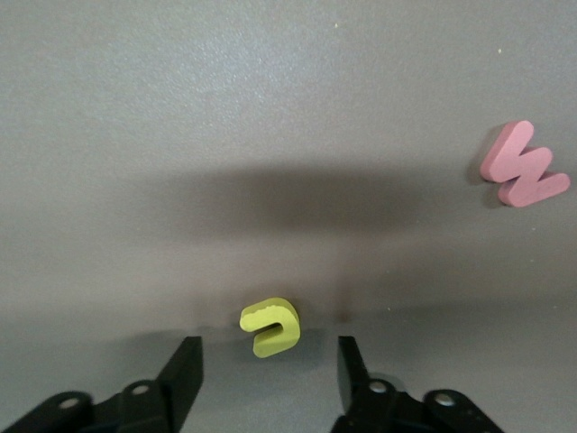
| the spot at [64, 418]/the spot at [64, 32] farther from lens | spot at [64, 32] |
| viewer distance to the spot at [6, 302] (inches) | 6 |
| the spot at [6, 302]–the spot at [244, 61] distance (inches) | 6 |
| camera-to-spot at [174, 211] distance (inches) | 6 |
| depth at the spot at [487, 189] (inches) | 6 |
| viewer distance to the spot at [518, 412] (inches) | 7 |
